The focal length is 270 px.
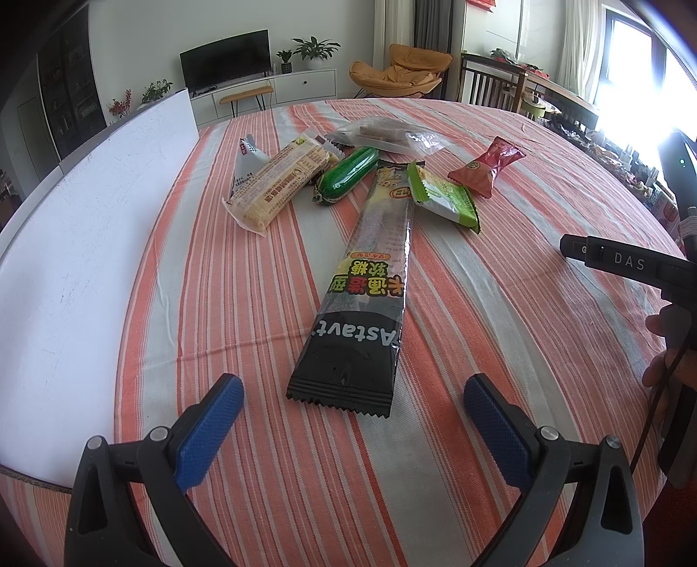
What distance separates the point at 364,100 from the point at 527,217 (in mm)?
426

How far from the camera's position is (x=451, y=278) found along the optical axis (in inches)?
5.85

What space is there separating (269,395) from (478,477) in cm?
9.8

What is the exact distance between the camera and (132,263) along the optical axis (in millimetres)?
150

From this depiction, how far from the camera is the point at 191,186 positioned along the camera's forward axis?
0.228 meters

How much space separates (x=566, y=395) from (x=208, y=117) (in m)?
2.868

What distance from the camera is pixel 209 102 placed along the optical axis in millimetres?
1704

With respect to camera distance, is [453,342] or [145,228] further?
[145,228]

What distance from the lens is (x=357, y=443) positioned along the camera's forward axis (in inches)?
3.82

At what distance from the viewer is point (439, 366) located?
0.117 meters

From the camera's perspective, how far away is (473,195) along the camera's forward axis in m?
0.207

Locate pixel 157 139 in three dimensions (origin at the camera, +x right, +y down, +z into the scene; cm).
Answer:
(-20.5, -16.9, 18.7)

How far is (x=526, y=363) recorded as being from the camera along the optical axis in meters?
0.114

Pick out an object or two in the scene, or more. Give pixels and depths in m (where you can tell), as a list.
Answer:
- green tube (346, 179): 0.182 m
- white board (74, 244)
- red bar (488, 170): 0.195 m
- striped cloth (501, 279): 0.148 m
- beige wafer bar (279, 188): 0.170 m
- clear bag (384, 135)

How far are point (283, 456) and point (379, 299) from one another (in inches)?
3.17

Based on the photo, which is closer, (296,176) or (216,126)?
(296,176)

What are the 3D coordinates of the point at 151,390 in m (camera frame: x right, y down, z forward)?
(-0.106, 0.048, 0.105)

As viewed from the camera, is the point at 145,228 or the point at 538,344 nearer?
the point at 538,344
